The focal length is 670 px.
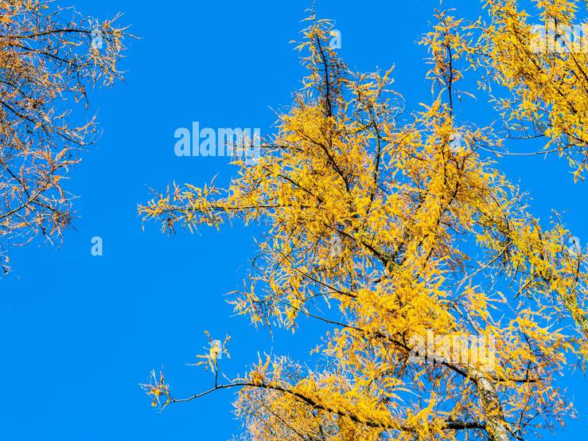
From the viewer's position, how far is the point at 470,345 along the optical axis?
6.28 meters

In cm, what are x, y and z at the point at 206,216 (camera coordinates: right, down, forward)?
(-114, -5, 856)

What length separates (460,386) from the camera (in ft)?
22.0

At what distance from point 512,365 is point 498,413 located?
478 millimetres

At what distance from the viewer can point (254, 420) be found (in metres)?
14.8

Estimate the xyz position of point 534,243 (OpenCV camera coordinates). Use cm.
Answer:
(283, 26, 832)

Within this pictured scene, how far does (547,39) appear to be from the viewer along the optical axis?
354 inches

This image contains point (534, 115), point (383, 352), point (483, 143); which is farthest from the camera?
point (534, 115)

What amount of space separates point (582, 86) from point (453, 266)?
285 centimetres

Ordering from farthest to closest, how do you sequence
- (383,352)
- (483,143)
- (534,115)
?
1. (534,115)
2. (483,143)
3. (383,352)

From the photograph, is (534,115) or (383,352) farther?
(534,115)

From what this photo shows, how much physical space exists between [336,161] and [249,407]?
7.35 meters

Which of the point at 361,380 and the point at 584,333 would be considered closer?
the point at 361,380

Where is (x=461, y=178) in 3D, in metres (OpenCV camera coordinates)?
(1.83, -0.47, 7.58)

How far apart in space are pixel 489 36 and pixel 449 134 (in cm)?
282

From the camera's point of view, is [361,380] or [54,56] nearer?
[361,380]

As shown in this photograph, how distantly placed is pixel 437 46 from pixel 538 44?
249cm

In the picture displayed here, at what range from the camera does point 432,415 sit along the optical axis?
6.03 metres

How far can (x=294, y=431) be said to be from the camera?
1114cm

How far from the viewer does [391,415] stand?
614 centimetres

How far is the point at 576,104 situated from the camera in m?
8.54

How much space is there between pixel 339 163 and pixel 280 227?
1.05 meters

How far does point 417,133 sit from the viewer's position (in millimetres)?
7972
